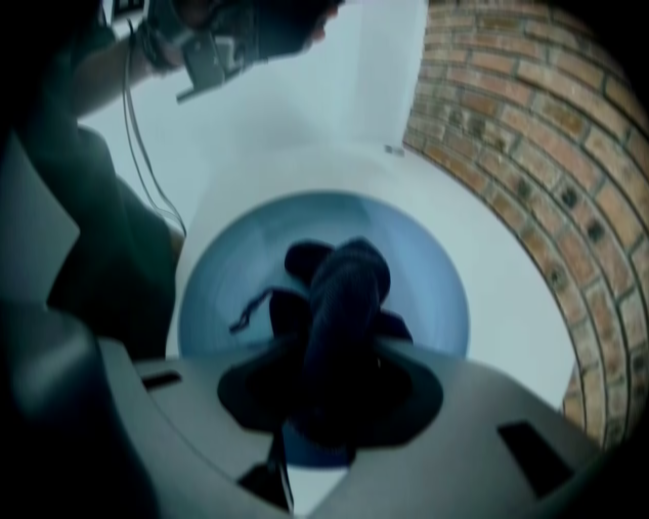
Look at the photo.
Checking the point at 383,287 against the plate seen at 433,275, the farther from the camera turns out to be the plate seen at 433,275.
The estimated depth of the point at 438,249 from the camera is 0.155m.
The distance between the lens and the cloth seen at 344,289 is 0.088m.
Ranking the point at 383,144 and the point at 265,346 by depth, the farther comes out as the point at 383,144.
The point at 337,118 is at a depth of 0.381m.
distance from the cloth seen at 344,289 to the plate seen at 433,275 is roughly 0.121m
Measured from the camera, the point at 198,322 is 0.116m away.
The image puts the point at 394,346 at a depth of 0.074m.
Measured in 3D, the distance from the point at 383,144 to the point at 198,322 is 0.646m.
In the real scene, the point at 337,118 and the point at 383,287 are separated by 0.537m, point to point.
